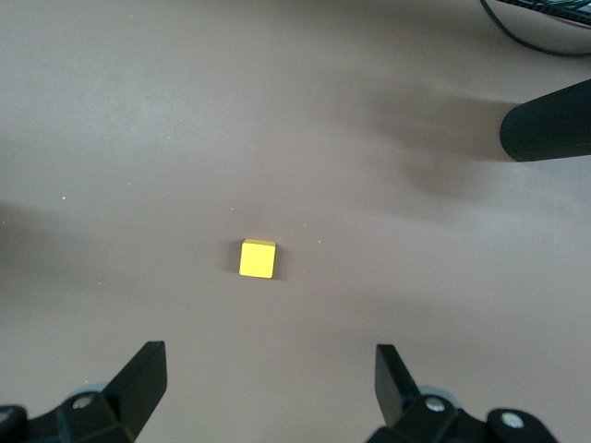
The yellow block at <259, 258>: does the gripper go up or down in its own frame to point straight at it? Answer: down
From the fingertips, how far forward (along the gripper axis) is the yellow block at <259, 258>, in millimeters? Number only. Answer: 365
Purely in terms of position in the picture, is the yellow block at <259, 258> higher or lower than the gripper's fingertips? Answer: higher
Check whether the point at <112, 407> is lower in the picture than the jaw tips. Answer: yes
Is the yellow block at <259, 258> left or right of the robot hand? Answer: left
